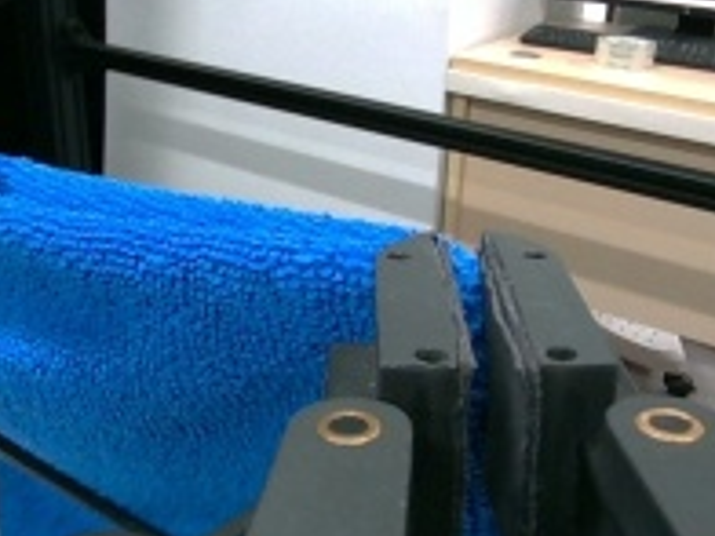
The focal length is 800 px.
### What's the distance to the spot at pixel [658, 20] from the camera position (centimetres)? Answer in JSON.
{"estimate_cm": 166.7}

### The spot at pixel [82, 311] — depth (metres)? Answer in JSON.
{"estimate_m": 0.152}

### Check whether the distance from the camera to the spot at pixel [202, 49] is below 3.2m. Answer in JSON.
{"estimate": true}

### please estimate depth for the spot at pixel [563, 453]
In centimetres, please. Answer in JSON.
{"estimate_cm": 7.6}

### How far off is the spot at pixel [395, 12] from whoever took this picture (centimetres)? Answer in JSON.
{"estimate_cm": 141.7}

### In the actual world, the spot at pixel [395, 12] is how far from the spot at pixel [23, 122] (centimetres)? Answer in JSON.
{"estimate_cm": 84.0}

